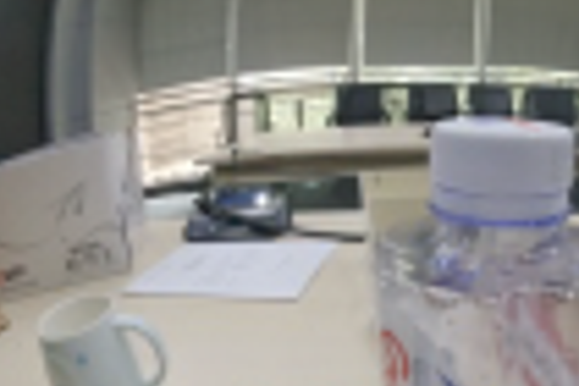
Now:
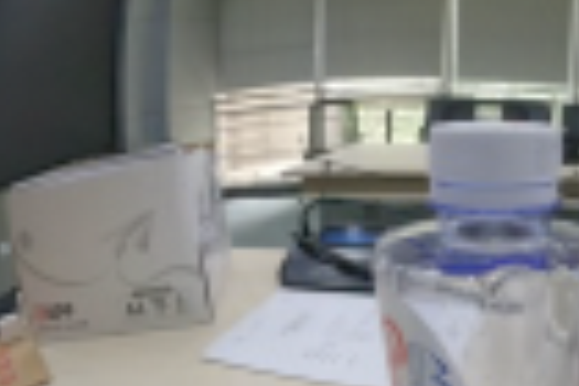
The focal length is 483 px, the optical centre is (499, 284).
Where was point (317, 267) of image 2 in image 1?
[213, 224]
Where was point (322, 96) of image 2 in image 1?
[236, 90]
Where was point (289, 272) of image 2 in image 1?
[192, 231]
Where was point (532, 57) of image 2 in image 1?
[438, 42]
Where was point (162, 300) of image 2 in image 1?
[93, 254]
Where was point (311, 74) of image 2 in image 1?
[224, 69]
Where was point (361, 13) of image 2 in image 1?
[272, 7]
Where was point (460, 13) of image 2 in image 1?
[367, 2]
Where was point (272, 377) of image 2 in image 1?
[173, 297]
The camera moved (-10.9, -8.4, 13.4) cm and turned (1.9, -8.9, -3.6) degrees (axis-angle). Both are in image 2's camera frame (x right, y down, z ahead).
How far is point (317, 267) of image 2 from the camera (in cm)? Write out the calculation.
In image 1: (213, 224)
Lens distortion: too large to triangulate
Depth ≈ 68.3 cm
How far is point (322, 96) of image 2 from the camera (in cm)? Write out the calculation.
In image 1: (236, 90)
Lens distortion: too large to triangulate
Depth ≈ 463.5 cm
